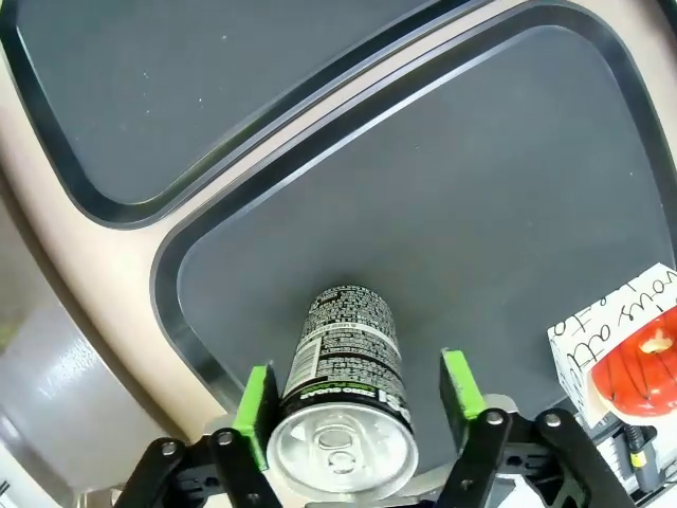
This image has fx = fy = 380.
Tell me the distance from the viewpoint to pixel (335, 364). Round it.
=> Roughly 0.14 m
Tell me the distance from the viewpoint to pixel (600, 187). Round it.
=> Roughly 0.20 m
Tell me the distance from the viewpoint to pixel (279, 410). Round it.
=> Roughly 0.13 m
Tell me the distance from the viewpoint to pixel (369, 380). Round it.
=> Roughly 0.13 m
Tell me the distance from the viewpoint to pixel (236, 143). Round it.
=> Roughly 0.20 m
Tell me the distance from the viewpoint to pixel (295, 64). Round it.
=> Roughly 0.18 m
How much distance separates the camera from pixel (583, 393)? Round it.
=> Roughly 0.19 m
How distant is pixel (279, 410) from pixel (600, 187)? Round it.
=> Roughly 0.22 m
